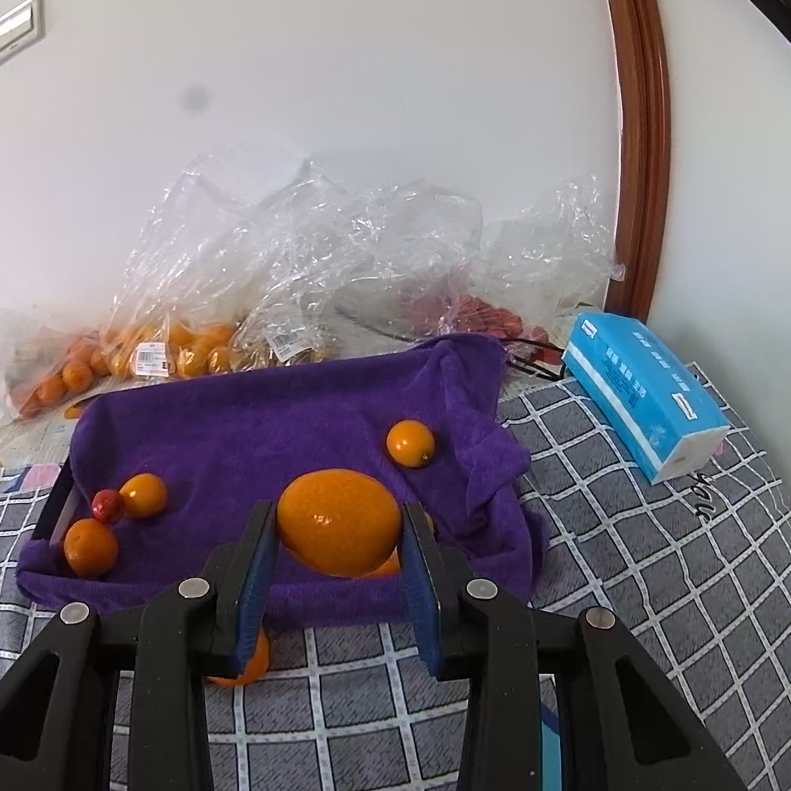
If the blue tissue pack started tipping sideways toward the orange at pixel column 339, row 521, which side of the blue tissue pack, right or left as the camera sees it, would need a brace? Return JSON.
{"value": "left"}
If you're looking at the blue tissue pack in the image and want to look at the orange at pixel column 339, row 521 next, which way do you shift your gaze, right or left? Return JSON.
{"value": "left"}
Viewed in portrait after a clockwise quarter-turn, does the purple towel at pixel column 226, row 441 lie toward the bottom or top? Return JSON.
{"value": "top"}
